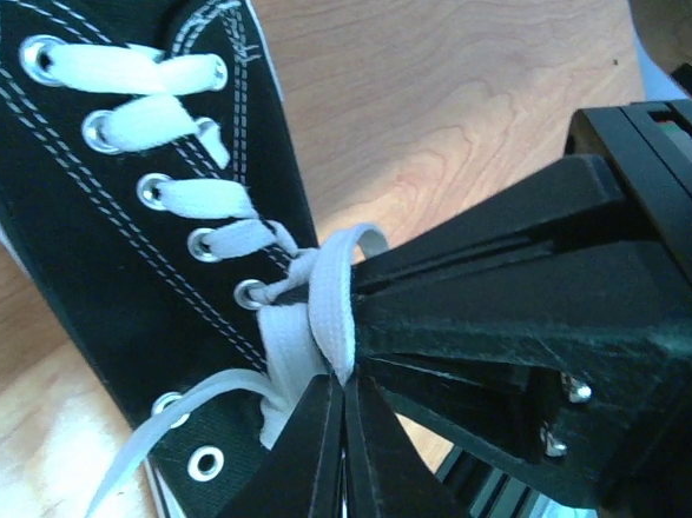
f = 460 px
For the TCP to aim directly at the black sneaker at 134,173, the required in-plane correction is 5 centimetres to the left and 4 centimetres up.
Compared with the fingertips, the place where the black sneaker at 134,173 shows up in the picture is higher.
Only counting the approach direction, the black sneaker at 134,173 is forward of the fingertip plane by 3 centimetres.
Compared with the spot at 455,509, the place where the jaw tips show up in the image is higher.
